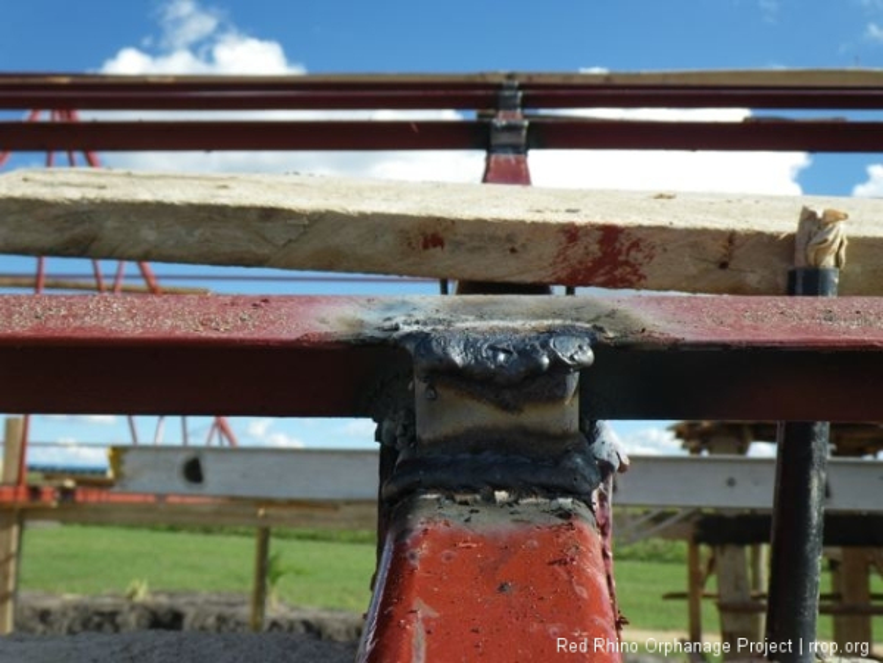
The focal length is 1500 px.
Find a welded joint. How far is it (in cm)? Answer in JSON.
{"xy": [496, 417], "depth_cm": 45.7}
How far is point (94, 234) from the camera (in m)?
0.629
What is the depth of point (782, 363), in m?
0.478
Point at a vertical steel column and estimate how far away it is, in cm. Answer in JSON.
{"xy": [799, 514], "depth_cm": 61.6}
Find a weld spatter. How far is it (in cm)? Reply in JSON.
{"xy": [499, 354], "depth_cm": 44.9}
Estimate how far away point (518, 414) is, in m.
0.457
